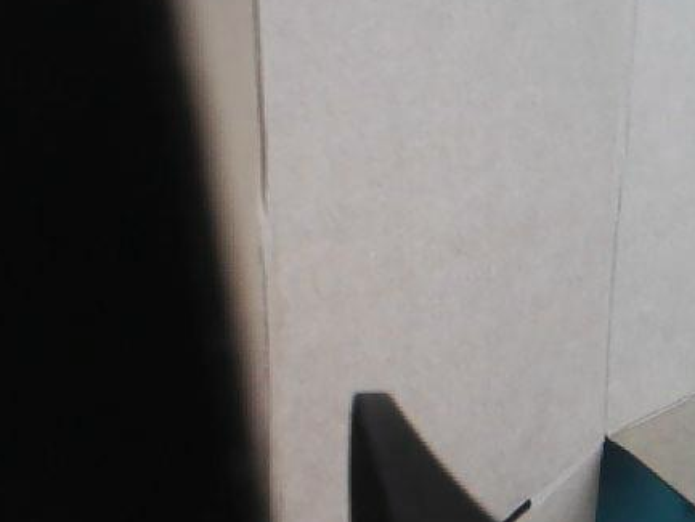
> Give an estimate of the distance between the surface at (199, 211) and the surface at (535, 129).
126 millimeters.
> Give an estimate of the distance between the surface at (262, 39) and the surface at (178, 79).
21 millimeters.
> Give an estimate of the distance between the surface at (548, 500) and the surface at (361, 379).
123 millimeters.
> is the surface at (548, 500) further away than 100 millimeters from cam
Yes.
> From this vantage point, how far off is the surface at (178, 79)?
135 millimeters.
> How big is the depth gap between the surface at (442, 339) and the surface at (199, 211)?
68 millimeters.
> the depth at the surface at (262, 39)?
147 millimeters.
